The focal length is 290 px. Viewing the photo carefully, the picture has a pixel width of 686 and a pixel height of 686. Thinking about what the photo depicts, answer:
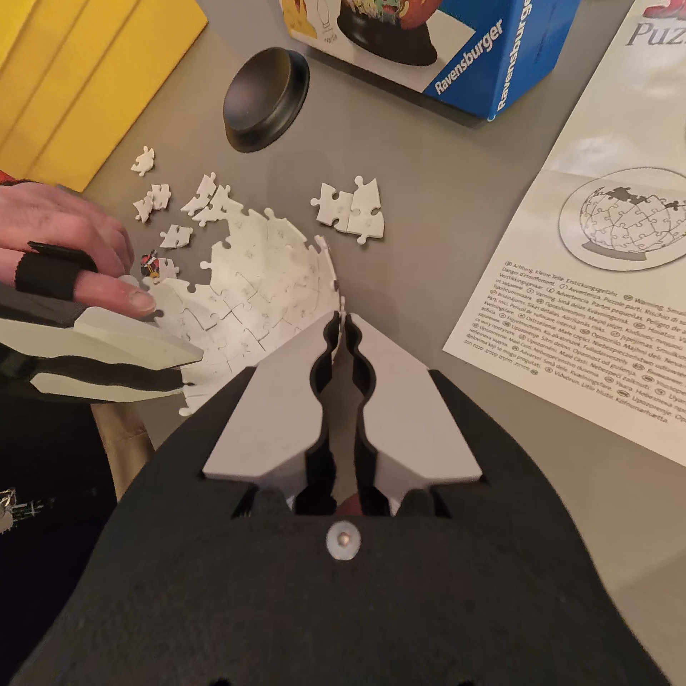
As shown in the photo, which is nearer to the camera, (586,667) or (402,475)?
(586,667)

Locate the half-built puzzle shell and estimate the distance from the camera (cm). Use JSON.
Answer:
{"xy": [259, 297], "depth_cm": 18.9}

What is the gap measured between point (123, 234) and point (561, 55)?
0.278m

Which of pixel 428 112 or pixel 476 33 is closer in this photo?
pixel 476 33

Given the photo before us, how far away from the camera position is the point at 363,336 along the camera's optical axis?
11.4 centimetres

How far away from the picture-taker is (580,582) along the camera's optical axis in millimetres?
48

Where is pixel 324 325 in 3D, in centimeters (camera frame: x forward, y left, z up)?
(12.0, 0.8, 0.7)

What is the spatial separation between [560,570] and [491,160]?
18.3cm

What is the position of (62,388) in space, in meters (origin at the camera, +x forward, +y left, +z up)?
(0.168, 0.164, -0.027)

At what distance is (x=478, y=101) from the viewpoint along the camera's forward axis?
14.6 cm

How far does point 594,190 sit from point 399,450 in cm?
15.7

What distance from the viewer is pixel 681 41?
5.07 inches

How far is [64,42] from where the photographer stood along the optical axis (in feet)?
0.894

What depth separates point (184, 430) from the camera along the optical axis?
73 mm

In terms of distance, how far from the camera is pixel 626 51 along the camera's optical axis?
13.8cm

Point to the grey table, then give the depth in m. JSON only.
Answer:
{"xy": [427, 222], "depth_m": 0.170}

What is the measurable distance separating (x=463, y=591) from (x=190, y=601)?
4.1cm

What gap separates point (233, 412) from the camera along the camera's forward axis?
79 mm

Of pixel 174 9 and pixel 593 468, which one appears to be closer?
pixel 593 468

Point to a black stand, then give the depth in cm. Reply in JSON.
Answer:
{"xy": [265, 98], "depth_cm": 23.2}
